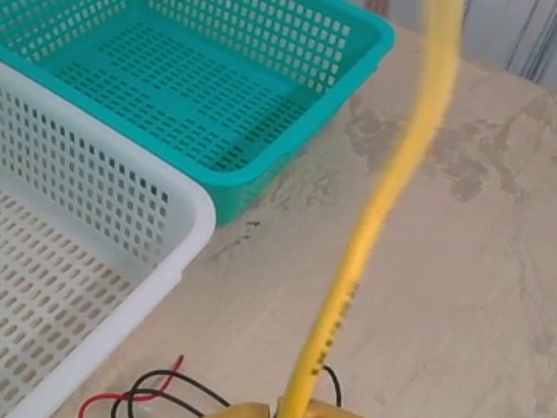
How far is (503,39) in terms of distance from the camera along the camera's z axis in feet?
2.481

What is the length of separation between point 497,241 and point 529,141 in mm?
150

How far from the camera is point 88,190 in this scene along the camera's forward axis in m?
0.471

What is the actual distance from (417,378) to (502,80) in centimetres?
39.5

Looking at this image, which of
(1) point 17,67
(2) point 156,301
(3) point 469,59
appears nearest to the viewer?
(2) point 156,301

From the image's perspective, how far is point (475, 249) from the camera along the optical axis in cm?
53.5

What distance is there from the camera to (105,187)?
458 millimetres

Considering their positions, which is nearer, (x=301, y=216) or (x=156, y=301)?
(x=156, y=301)

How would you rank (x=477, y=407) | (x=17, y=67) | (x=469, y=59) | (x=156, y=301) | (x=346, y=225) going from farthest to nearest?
1. (x=469, y=59)
2. (x=346, y=225)
3. (x=17, y=67)
4. (x=477, y=407)
5. (x=156, y=301)

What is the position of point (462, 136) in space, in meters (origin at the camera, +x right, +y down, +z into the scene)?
(0.190, -0.075, 0.626)

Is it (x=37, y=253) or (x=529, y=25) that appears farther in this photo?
(x=529, y=25)

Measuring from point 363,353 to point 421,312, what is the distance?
64 mm

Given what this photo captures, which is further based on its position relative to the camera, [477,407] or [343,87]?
[343,87]

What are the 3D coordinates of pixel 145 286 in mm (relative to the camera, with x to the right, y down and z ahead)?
(-79, 46, 359)

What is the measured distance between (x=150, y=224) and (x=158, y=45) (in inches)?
11.75

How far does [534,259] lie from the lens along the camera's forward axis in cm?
53.2

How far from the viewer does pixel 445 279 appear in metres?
0.510

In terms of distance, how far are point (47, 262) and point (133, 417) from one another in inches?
5.78

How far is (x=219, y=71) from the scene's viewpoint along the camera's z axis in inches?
25.65

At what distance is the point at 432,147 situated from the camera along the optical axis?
24.10 inches

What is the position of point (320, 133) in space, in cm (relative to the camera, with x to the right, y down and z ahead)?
(4.2, -7.6, 61.2)

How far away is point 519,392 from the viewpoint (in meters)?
0.451

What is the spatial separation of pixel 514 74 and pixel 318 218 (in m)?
0.330
